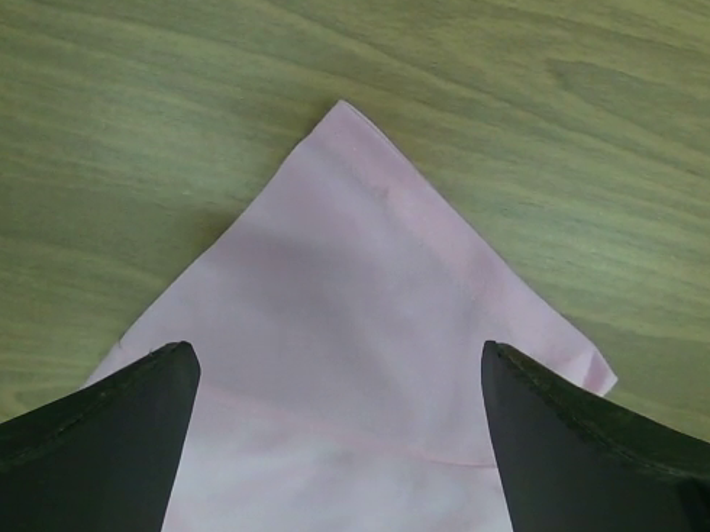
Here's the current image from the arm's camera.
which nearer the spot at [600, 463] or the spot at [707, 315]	The spot at [600, 463].
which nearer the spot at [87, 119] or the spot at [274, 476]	The spot at [87, 119].
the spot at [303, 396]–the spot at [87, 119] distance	12.8 cm.
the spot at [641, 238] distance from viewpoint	22.5 cm.
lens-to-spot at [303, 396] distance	22.4 cm.
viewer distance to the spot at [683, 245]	22.7 cm.
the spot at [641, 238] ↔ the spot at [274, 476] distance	17.7 cm.
